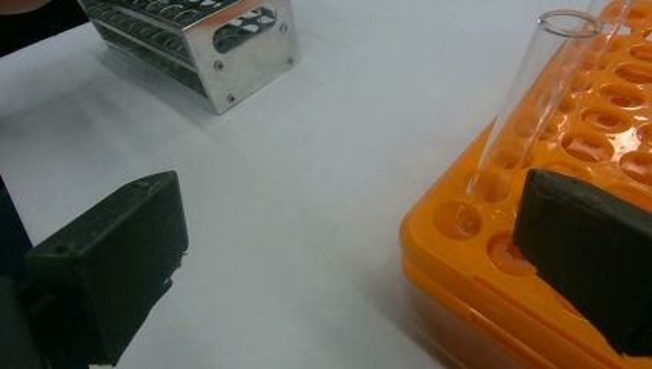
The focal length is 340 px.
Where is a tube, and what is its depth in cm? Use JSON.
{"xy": [566, 31], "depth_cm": 8.8}
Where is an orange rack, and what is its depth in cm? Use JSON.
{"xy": [465, 265], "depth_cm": 11.9}
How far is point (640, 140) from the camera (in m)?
0.144
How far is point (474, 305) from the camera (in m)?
0.118
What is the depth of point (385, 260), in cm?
17.7
